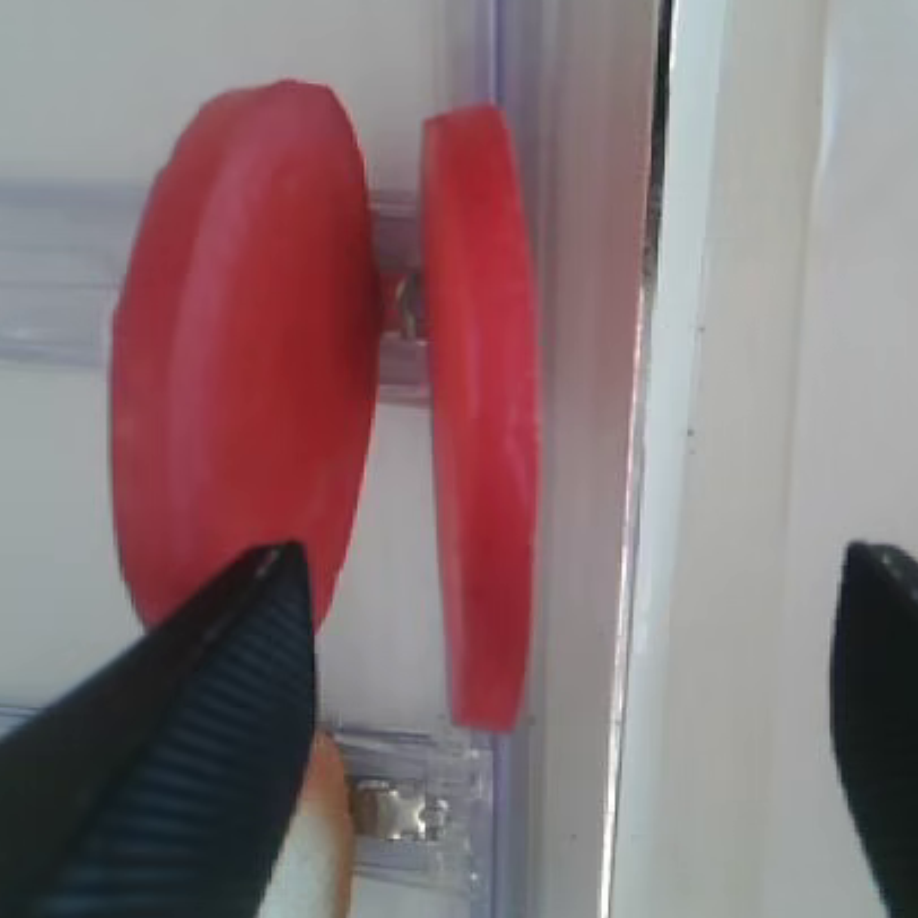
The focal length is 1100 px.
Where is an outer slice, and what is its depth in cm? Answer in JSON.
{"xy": [478, 256], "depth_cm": 11.7}
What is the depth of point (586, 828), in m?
0.238
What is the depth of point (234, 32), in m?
0.184
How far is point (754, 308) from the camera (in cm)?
19.3
